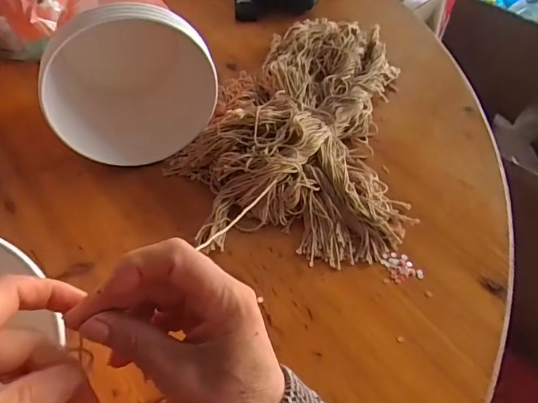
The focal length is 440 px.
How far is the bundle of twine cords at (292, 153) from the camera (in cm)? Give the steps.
Edges: (377, 25), (200, 245)
Actual size ≈ 32.9 cm
Size in the image = √((377 - 200)² + (245 - 25)²) = 282 px
Distance = focal length · actual size / size in the image = 440 · 32.9 / 282 = 51.3 cm
